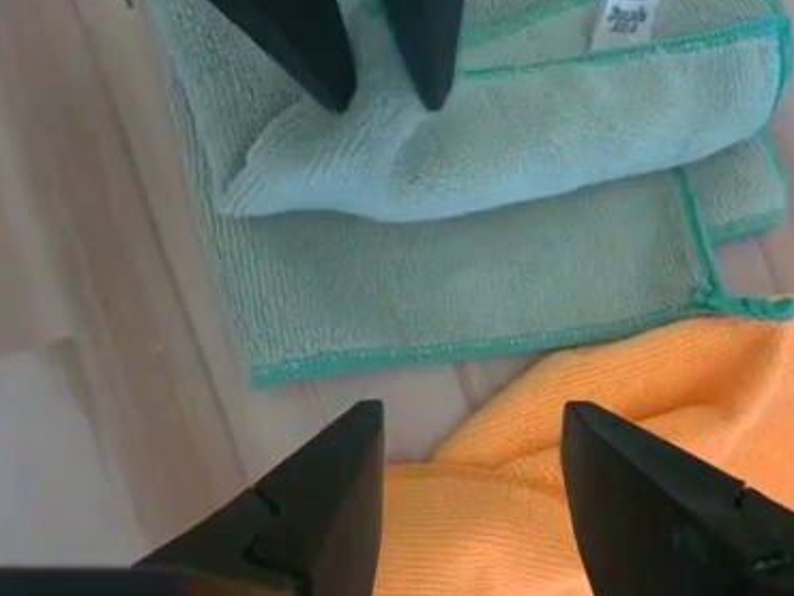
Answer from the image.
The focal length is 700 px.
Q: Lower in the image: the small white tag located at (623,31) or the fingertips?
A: The fingertips are lower in the image.
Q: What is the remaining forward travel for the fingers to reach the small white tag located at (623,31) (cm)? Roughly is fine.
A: Still 18 cm.
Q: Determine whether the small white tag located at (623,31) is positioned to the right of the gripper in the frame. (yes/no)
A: yes
